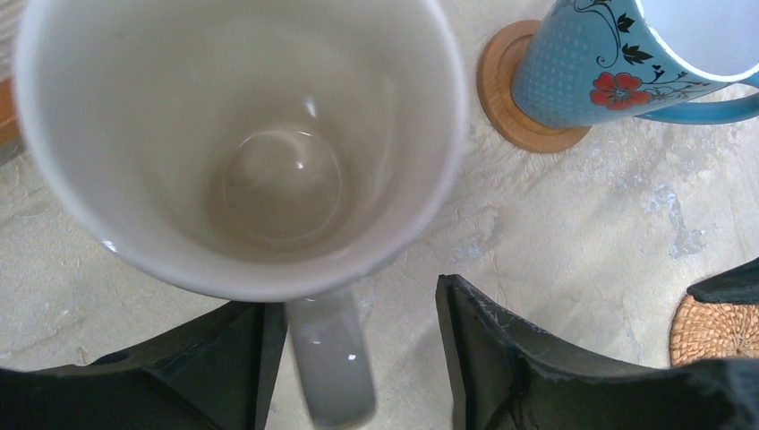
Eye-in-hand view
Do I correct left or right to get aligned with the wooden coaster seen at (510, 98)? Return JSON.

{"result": "right"}

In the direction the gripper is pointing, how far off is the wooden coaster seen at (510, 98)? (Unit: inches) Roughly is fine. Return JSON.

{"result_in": 6}

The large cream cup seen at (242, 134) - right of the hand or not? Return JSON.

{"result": false}

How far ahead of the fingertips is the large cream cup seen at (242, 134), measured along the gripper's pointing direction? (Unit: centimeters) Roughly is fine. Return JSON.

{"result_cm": 8}

